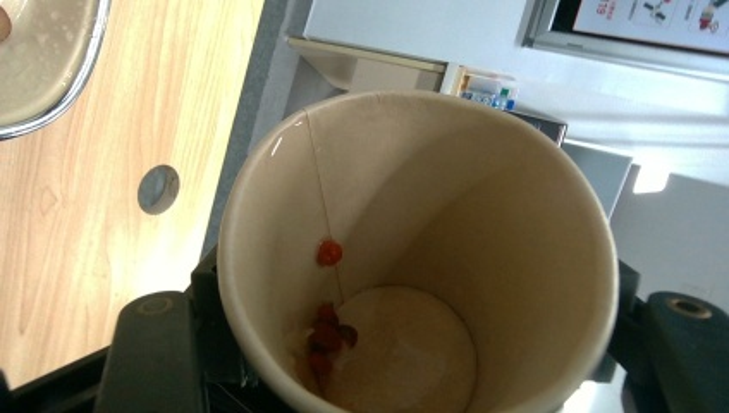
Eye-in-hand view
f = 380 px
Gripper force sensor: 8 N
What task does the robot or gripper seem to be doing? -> It seems to be holding a paper cup with small red pieces in it, perhaps to move or empty it.
Distance of the tilted paper cup @ [413, 258] from camera < 35 centimetres? -> yep
Estimate how far from the lens pixel [459, 92] is. I need it in cm. Roughly is fine. -> 144 centimetres
What distance is there between the tilted paper cup @ [413, 258] and pixel [535, 353] in cm? Roughly is fine. -> 6 centimetres
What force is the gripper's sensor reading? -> The gripper's force sensor reads 8 N.
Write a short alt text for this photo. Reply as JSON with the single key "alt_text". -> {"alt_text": "A view into a pale paper cup held by a black gripper, with a few small red pieces inside and a wooden surface to the left."}
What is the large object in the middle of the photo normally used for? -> It is normally used for holding drinks.
